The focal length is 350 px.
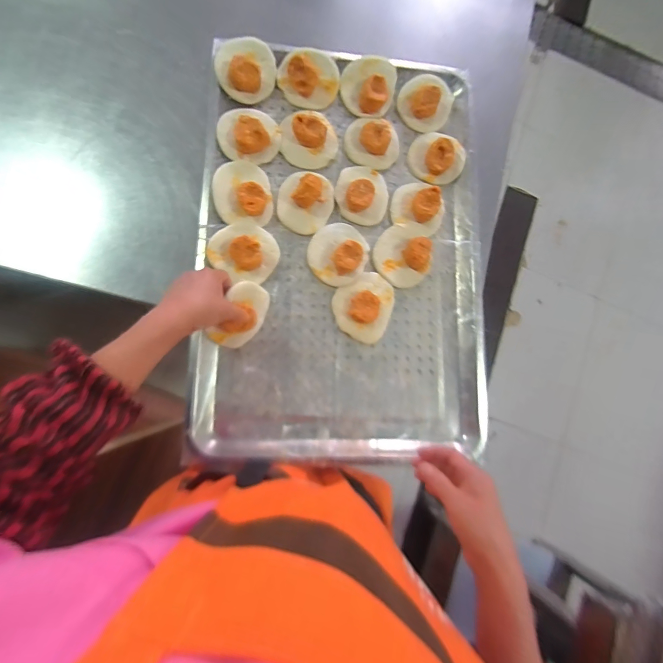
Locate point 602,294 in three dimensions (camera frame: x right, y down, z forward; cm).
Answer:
(111.6, -15.3, 145.4)

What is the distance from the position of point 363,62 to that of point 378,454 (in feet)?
1.836

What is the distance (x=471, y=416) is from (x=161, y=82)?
2.134ft

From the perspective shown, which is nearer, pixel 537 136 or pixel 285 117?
pixel 285 117

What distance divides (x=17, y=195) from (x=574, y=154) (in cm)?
189.3

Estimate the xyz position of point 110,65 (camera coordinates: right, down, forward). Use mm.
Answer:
(-330, -397, 527)

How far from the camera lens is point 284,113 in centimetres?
52.3

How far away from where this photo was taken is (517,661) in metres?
0.267

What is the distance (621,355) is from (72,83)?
5.780ft

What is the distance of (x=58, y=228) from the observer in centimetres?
47.2

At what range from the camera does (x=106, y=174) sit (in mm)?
489

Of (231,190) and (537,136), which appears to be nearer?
(231,190)

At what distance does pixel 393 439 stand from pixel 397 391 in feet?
0.202

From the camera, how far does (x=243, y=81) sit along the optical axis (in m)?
0.494

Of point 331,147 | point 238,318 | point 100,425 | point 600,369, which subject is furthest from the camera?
point 600,369

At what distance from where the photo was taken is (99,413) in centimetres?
27.3

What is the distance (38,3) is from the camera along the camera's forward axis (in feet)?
1.762

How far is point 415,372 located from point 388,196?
10.05 inches

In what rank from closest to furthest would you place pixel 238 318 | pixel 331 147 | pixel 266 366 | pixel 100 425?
pixel 100 425 < pixel 238 318 < pixel 266 366 < pixel 331 147

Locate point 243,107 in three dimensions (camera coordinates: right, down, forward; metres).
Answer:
(-0.126, -0.320, 0.506)

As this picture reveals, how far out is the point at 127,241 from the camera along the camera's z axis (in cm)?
47.8

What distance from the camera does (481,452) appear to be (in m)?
0.460
